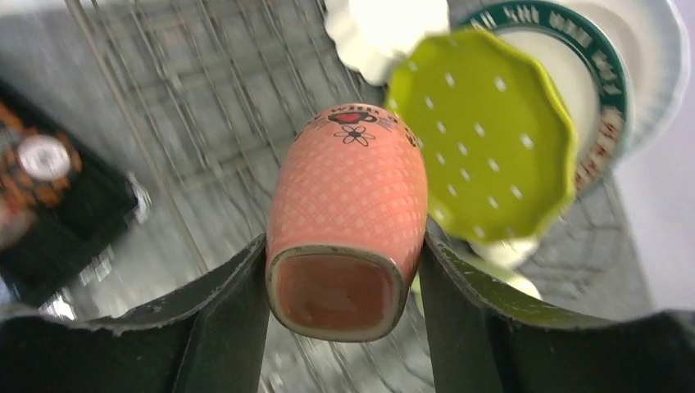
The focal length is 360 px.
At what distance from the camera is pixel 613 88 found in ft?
0.86

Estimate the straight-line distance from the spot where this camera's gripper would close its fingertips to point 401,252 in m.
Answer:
0.04

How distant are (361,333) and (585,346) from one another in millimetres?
89

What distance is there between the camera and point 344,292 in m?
0.12

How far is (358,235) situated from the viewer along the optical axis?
11.2 centimetres

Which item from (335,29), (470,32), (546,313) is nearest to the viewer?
(546,313)

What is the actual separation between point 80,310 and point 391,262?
0.950 ft

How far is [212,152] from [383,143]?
0.767 ft

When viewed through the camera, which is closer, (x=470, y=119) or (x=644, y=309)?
(x=470, y=119)

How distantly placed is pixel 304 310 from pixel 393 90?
0.28 meters

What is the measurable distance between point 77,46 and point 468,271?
1.167 ft

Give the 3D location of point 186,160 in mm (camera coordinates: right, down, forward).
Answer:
(-150, -34, 316)

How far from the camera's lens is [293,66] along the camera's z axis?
0.36m

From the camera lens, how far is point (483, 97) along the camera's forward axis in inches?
11.30

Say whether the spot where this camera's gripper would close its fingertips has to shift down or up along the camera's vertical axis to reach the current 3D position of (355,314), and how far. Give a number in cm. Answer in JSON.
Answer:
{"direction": "down", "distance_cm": 2.3}

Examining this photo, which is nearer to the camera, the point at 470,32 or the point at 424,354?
the point at 470,32

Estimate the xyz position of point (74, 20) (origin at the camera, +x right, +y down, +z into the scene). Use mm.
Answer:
(-232, -147, 291)

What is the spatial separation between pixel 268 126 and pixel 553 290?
439mm

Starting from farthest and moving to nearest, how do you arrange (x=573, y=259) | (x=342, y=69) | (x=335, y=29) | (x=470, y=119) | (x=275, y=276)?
(x=573, y=259) → (x=342, y=69) → (x=335, y=29) → (x=470, y=119) → (x=275, y=276)

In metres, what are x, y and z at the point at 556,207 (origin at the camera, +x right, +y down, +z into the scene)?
(0.152, 0.007, 0.262)

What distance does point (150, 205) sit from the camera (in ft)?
0.99

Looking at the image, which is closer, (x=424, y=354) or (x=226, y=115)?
(x=226, y=115)

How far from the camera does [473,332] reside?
8.3 centimetres

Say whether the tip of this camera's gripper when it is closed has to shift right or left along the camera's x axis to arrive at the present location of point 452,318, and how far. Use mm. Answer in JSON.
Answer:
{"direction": "right", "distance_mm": 30}

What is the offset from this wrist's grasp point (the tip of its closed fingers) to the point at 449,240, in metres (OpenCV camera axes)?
(0.117, 0.032, 0.272)

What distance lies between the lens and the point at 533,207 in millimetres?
285

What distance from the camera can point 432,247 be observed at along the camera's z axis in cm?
12.5
